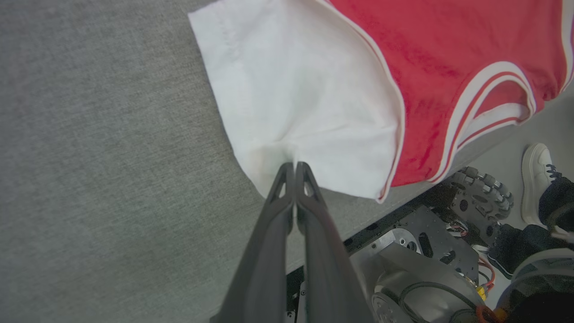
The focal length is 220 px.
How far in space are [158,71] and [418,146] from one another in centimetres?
18.5

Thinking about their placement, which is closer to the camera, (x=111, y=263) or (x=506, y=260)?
(x=111, y=263)

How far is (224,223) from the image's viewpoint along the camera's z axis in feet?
0.435

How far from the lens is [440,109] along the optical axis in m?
0.172

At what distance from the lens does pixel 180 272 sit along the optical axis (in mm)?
128

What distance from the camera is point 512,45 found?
20.2 centimetres

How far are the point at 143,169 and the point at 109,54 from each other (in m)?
0.060

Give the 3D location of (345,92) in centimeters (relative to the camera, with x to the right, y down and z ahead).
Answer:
(3.8, -3.9, 13.9)

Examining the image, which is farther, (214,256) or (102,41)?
(214,256)

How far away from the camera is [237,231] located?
136 millimetres

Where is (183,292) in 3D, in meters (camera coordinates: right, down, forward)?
(-0.063, 0.085, 0.131)

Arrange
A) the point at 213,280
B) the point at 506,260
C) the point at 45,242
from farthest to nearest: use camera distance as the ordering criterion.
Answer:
the point at 506,260
the point at 213,280
the point at 45,242

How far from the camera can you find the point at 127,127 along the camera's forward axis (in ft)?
0.363

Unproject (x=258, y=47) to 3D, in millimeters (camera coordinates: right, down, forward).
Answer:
(-15, -59, 122)

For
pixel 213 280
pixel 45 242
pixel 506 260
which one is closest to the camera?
pixel 45 242

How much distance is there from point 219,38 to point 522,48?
29.8cm

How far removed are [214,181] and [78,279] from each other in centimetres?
8.6

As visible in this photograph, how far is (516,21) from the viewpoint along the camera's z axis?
20.3 centimetres

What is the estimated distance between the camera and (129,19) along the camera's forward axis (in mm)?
107

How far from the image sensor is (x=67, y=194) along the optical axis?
0.104m

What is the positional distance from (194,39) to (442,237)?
0.547 meters

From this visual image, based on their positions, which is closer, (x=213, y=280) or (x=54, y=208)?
(x=54, y=208)
